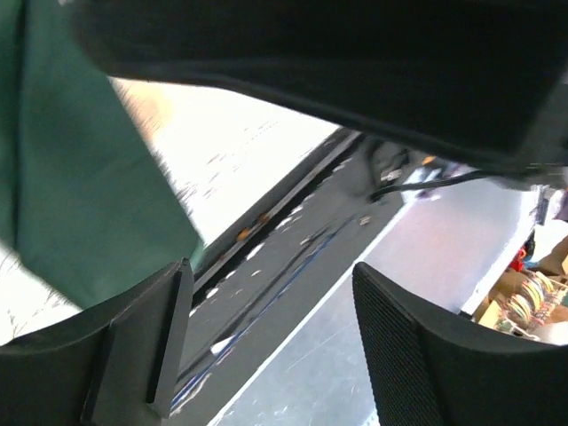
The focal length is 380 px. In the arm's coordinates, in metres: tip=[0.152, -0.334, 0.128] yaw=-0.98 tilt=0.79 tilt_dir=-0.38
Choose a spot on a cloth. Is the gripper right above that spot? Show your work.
Cloth: pixel (20, 141)
Where the gripper would land: (154, 185)
Gap right in the image: about -0.060 m
Gap up in the image: about 0.037 m
Image right, in the arm's axes = (cos(yaw), sin(yaw)) = (cos(-0.98), sin(-0.98)) = (0.557, -0.830)
Image up, in the arm's axes = (-sin(yaw), cos(yaw)) = (0.830, 0.557)
Move = gap right * image right + gap up * image up = -0.060 * (0.557, -0.830) + 0.037 * (0.830, 0.557) = (-0.003, 0.070) m
New position = tip + move = (0.152, -0.334) + (-0.003, 0.070) = (0.149, -0.264) m
Distance to move = sqrt((-0.003)^2 + 0.070^2) = 0.070 m
Lined up (within 0.02 m)? 0.070 >= 0.02, so no
